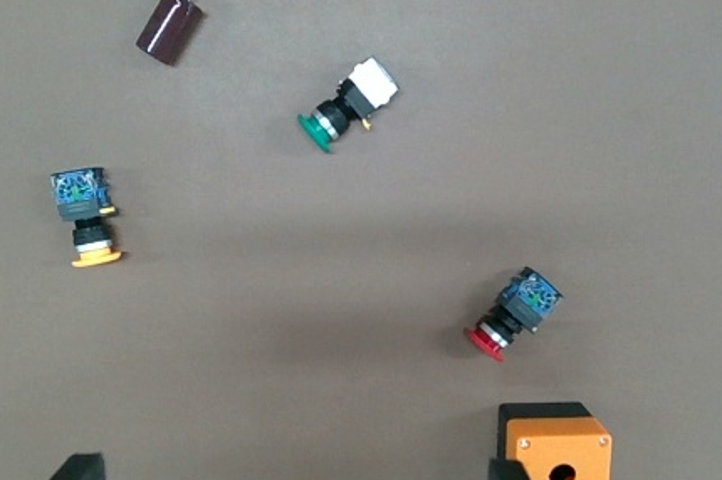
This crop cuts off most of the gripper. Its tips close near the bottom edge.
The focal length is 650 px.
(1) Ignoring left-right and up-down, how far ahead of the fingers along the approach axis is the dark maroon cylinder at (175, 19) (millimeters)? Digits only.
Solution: 356
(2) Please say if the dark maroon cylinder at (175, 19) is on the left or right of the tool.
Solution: left
